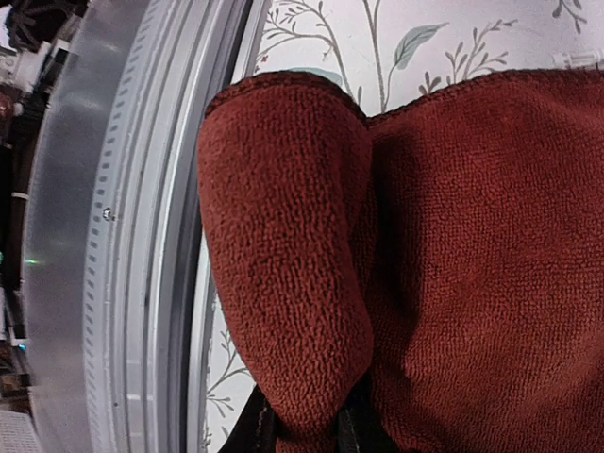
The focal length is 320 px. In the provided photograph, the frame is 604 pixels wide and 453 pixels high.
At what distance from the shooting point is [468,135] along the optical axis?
0.082m

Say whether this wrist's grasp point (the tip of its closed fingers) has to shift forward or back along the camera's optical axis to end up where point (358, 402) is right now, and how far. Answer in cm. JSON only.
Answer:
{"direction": "back", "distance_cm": 2.4}

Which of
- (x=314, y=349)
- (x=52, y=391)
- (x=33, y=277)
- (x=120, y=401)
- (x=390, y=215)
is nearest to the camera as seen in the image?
(x=314, y=349)

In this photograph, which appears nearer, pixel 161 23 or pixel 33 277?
pixel 161 23

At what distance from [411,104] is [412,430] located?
0.333 feet

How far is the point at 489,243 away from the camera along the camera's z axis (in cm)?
7.7

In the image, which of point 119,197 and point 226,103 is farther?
point 119,197

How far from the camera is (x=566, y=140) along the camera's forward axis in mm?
65

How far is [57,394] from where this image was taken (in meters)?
0.315

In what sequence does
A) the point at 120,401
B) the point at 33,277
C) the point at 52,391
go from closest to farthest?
1. the point at 120,401
2. the point at 52,391
3. the point at 33,277

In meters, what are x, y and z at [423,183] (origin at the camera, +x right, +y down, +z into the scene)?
(0.034, -0.012, 0.088)

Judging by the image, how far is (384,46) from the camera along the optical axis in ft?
0.369

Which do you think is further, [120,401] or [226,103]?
[120,401]

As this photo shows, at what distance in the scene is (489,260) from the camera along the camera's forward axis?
0.077 metres

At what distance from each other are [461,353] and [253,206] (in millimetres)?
68

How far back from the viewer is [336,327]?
6.8 cm

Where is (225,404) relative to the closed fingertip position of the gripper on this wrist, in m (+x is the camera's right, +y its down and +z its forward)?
(-0.040, 0.037, 0.047)

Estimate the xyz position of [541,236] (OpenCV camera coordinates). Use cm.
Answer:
(6.3, 0.3, 6.9)

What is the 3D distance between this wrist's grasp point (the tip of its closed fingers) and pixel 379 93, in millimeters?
107

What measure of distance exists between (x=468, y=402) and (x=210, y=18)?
0.241 m

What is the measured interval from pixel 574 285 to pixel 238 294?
0.086 m

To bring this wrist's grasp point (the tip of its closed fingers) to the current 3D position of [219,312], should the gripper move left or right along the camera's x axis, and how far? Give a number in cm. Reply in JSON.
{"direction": "left", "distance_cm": 4.1}

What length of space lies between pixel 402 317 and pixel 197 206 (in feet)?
0.468

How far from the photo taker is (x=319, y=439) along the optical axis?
0.201 ft

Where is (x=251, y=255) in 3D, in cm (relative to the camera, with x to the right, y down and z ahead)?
(-1.1, 0.7, 7.0)

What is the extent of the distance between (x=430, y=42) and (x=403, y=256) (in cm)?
8.1

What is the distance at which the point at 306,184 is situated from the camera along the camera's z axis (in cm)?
6.9
